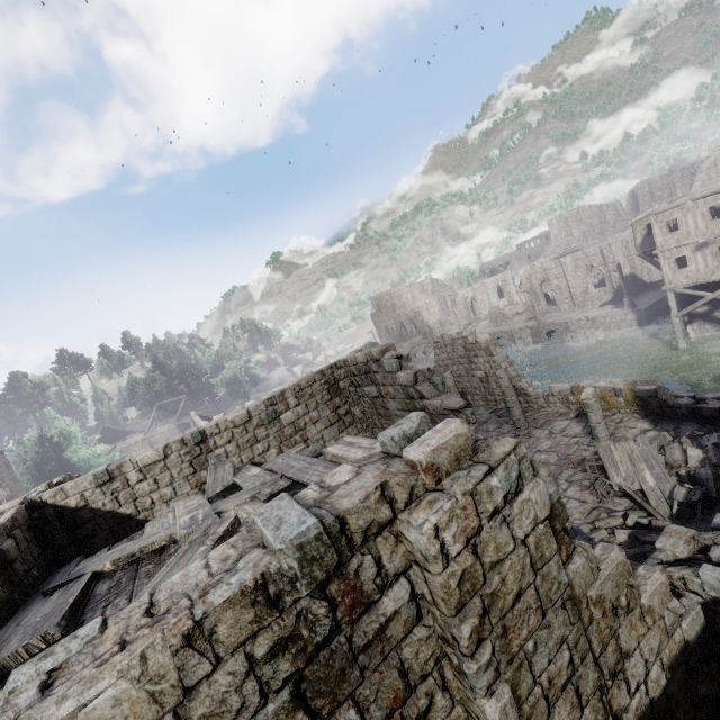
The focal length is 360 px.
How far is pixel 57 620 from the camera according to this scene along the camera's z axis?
457cm

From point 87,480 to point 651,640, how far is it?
1205cm

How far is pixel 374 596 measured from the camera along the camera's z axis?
2.66 meters

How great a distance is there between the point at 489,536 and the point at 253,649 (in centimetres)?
185

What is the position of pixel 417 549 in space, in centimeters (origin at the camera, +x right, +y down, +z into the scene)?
(43, 140, 266)

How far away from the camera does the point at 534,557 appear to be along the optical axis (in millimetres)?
3100

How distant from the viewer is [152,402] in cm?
6988

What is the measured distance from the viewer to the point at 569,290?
149ft

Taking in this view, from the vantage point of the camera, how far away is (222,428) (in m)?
11.3

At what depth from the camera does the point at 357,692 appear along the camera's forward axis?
8.35 ft

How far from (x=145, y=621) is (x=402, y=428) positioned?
7.85 feet

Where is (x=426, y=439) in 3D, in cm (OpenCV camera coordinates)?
(57, 68, 306)

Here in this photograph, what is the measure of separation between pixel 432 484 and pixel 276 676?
1.64 metres

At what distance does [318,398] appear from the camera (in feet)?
42.6

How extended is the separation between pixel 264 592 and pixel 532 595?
2261mm

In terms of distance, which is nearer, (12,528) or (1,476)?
(12,528)

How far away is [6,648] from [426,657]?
537cm

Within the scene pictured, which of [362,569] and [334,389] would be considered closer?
[362,569]

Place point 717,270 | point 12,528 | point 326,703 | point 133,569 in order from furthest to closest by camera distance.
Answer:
1. point 717,270
2. point 12,528
3. point 133,569
4. point 326,703

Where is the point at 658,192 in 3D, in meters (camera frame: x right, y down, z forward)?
(47.76, -26.71, 57.56)

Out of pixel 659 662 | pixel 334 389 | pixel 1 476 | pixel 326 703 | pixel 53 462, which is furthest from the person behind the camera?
pixel 53 462

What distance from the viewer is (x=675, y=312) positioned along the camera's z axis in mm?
27422

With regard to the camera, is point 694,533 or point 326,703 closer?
point 326,703
